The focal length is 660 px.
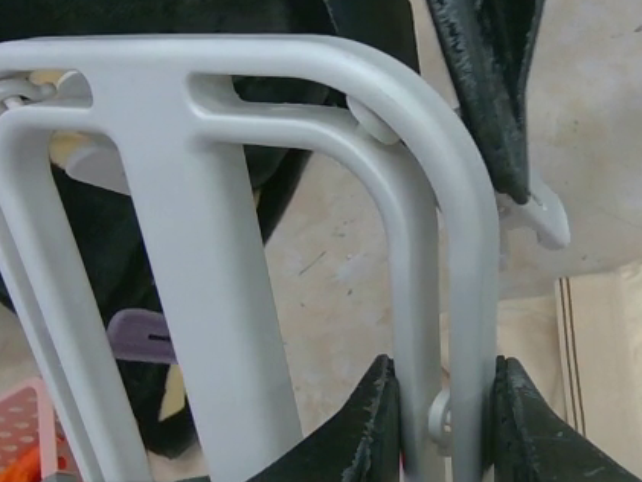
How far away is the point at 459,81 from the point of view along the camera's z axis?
0.380ft

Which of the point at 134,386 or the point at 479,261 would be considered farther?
the point at 134,386

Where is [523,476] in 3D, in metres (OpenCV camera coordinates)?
(0.027, 0.031, 0.082)

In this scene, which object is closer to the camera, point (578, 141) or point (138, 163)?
point (138, 163)

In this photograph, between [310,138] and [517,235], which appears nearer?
[310,138]

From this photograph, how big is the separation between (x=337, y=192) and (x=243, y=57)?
1.158ft

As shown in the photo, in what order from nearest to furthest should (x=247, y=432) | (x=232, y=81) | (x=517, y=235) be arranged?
(x=232, y=81)
(x=247, y=432)
(x=517, y=235)

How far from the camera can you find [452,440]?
0.125 m

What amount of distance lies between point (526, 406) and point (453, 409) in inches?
0.73

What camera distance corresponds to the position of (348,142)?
0.112m

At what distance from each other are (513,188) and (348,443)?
0.058 metres

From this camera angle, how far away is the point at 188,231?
143mm

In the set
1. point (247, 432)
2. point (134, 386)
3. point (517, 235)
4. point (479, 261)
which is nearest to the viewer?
point (479, 261)

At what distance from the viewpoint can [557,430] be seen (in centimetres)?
9.4

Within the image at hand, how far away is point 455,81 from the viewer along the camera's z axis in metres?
0.116

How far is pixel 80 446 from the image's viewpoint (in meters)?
0.203

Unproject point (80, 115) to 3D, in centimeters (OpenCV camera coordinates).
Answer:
(-4.7, -2.5, 14.5)

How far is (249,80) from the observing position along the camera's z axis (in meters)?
0.128

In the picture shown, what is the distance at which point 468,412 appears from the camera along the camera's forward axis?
0.119 m

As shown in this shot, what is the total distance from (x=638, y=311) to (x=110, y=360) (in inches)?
10.03

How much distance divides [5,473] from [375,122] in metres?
0.447

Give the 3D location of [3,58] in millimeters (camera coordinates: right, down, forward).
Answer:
(-63, -36, 151)

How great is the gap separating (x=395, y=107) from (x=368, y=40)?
35 mm
